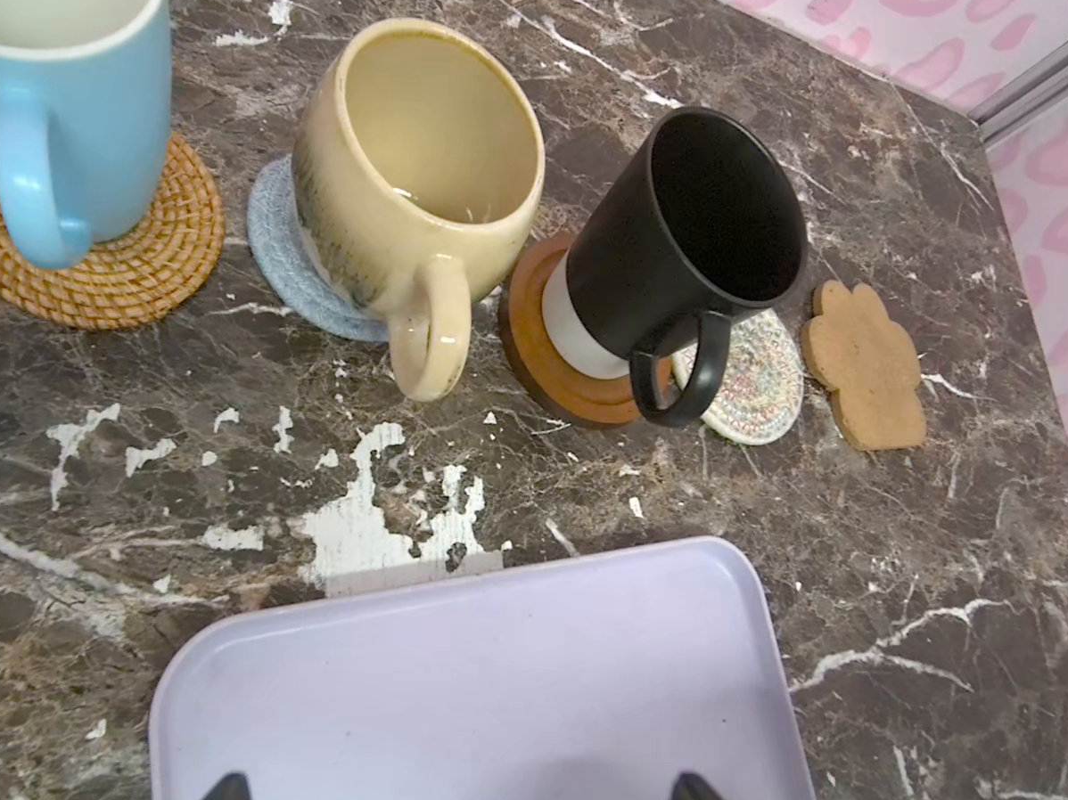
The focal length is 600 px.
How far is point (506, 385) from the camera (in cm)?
32.3
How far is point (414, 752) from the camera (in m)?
0.256
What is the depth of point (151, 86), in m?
0.196
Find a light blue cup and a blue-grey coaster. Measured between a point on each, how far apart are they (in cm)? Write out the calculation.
Light blue cup: pixel (21, 72), depth: about 16.2 cm
Blue-grey coaster: pixel (280, 255), depth: about 28.6 cm
Difference across the image: about 3.4 cm
Depth difference = 28.6 - 16.2 = 12.4 cm
Distance = sqrt(difference across the image^2 + depth difference^2) = sqrt(3.4^2 + 12.4^2) = 12.9 cm
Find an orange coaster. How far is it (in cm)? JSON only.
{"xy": [142, 273], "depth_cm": 26.0}
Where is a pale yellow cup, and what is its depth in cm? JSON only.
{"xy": [418, 175], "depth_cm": 29.1}
